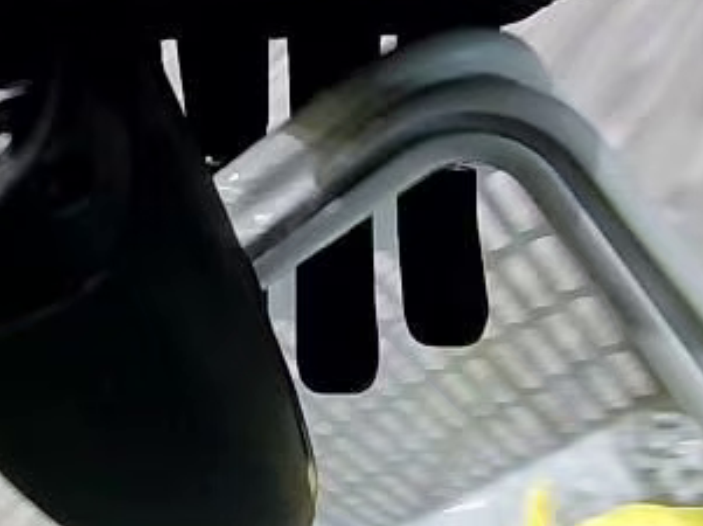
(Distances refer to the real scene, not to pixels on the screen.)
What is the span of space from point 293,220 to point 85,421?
44mm

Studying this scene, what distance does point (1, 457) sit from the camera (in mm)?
69

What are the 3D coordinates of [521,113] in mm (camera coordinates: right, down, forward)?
(24, -21, 102)

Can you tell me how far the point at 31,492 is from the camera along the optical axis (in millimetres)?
72

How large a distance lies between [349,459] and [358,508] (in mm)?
25

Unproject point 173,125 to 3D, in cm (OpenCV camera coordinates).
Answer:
(-1.6, -1.3, 6.3)

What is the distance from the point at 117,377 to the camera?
0.211ft

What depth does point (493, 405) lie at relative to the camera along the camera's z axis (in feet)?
1.221

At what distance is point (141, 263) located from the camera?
0.060m

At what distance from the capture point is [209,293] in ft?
0.215

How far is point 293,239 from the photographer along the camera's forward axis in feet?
0.332

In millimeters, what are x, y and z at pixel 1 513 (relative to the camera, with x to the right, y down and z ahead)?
(-532, 380, 1026)

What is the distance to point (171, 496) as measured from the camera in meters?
0.075

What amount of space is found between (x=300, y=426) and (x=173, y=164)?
37 mm

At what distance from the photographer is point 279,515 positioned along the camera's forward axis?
0.084 meters
